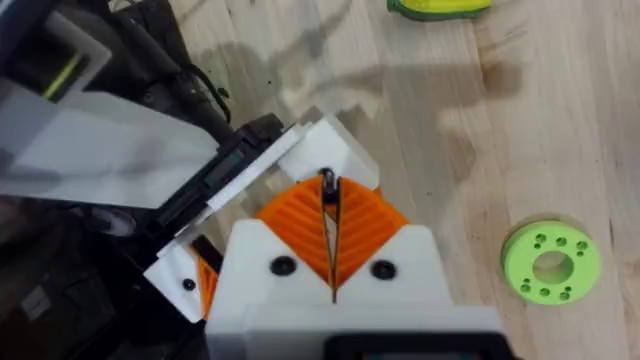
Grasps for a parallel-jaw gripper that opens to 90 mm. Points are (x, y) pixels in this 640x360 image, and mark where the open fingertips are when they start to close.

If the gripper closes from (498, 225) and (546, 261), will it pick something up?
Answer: Yes

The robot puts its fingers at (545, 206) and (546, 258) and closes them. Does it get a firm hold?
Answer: Yes

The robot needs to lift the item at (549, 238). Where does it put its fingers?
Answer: [[499, 287], [546, 258]]

